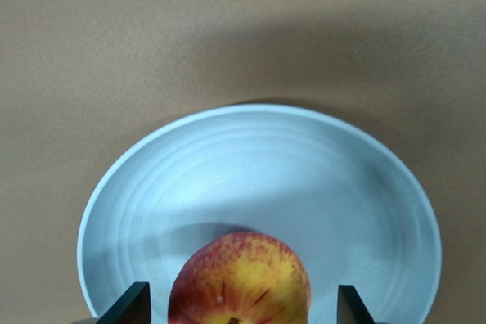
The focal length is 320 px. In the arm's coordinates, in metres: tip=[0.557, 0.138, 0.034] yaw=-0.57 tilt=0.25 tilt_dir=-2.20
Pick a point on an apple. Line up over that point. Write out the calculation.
Apple: pixel (240, 296)
Spot straight below the gripper: (244, 303)
Error right in the picture ≈ 0.000 m
Error up in the picture ≈ 0.022 m
Picture right, in the arm's axes = (cos(yaw), sin(yaw)) = (cos(-0.57), sin(-0.57)) = (0.842, -0.540)
Picture up, in the arm's axes = (-sin(yaw), cos(yaw)) = (0.540, 0.842)
Move = error right · picture right + error up · picture up = 0.000 · (0.842, -0.540) + 0.022 · (0.540, 0.842) = (0.012, 0.019) m
Target = tip + move = (0.557, 0.138) + (0.012, 0.019) = (0.569, 0.157) m
Length of the move = √(0.012² + 0.019²) = 0.022 m
Lined up before moving (within 0.02 m)? 0.022 ≥ 0.02, so no
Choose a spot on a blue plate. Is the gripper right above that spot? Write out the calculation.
Blue plate: pixel (290, 173)
Spot straight below the gripper: (244, 303)
Error right in the picture ≈ 0.025 m
Error up in the picture ≈ 0.060 m
Picture right, in the arm's axes = (cos(yaw), sin(yaw)) = (cos(-0.57), sin(-0.57)) = (0.842, -0.540)
Picture up, in the arm's axes = (-sin(yaw), cos(yaw)) = (0.540, 0.842)
Move = error right · picture right + error up · picture up = 0.025 · (0.842, -0.540) + 0.060 · (0.540, 0.842) = (0.053, 0.037) m
Target = tip + move = (0.557, 0.138) + (0.053, 0.037) = (0.610, 0.175) m
Length of the move = √(0.053² + 0.037²) = 0.065 m
Lined up (within 0.02 m)? 0.065 ≥ 0.02, so no
